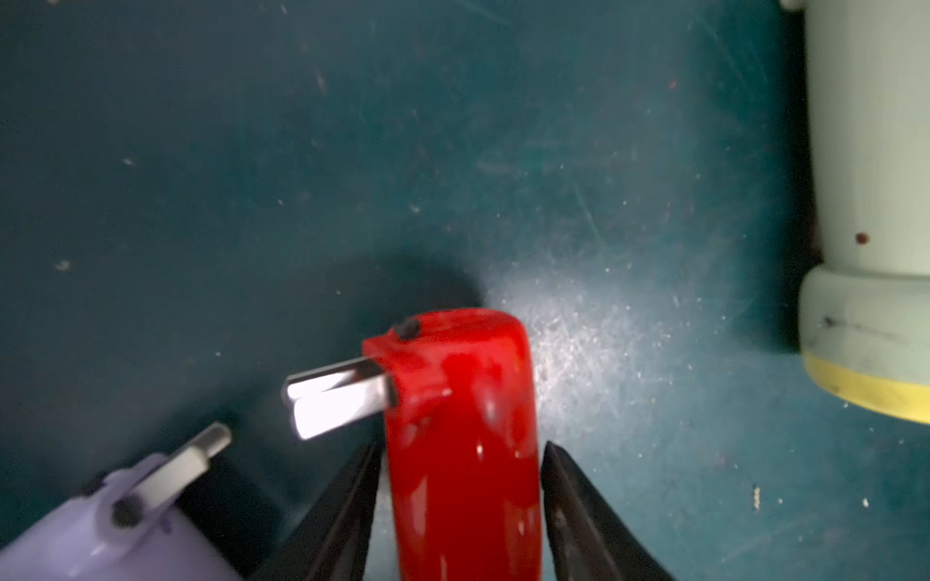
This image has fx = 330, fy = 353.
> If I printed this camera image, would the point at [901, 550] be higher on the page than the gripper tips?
no
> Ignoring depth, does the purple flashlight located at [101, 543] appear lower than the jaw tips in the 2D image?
yes
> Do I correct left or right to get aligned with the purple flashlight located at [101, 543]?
left
